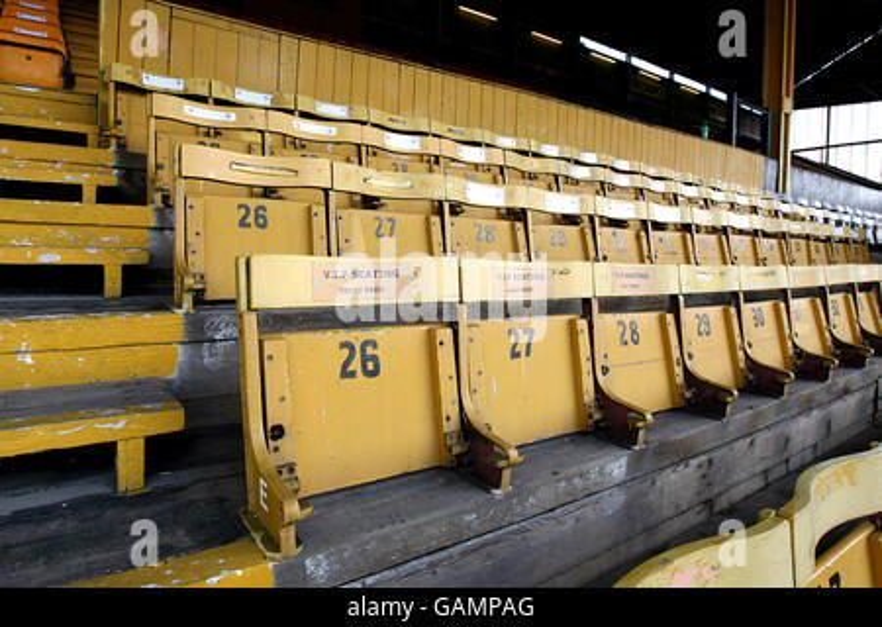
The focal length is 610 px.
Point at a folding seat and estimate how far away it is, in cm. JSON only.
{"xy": [343, 381], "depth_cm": 154.6}
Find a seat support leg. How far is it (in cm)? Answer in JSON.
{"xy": [130, 465], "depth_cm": 146.6}
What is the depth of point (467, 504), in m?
1.436
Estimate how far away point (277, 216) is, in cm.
230.5
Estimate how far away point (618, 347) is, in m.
2.176
